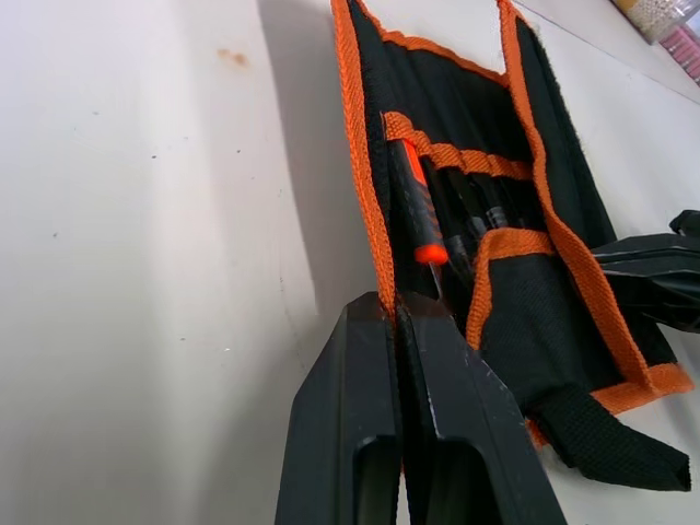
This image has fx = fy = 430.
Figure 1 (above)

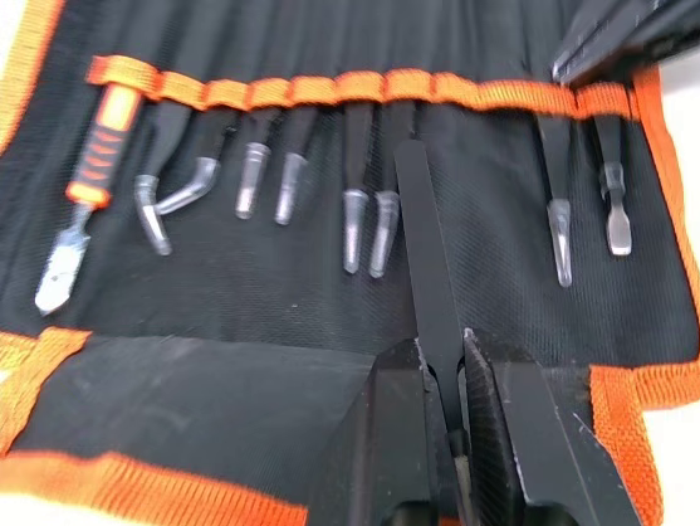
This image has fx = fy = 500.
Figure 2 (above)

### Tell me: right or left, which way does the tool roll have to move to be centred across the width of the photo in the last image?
right

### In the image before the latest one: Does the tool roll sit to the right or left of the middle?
right

